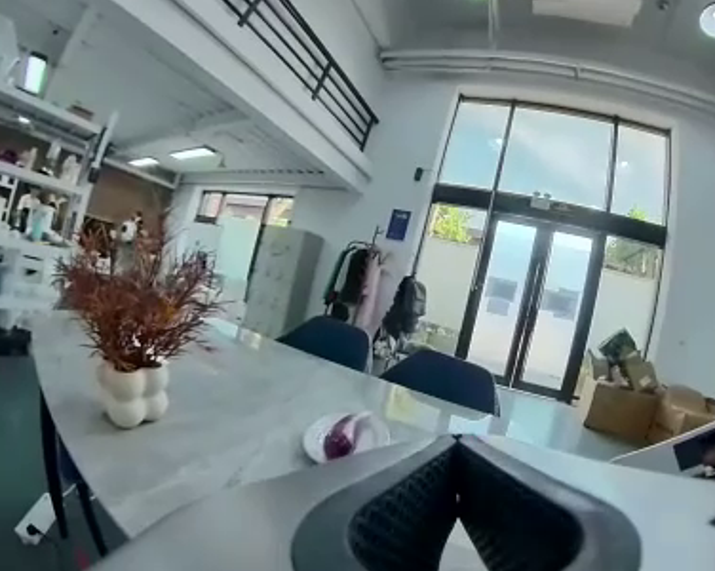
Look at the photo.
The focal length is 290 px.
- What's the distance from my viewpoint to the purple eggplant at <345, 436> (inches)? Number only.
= 15.1
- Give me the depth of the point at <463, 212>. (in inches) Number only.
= 156.0
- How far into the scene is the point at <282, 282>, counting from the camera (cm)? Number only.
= 444.2
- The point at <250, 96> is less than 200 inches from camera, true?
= yes
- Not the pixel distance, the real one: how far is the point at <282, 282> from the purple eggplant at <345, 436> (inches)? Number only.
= 165.8
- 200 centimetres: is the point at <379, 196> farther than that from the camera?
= yes
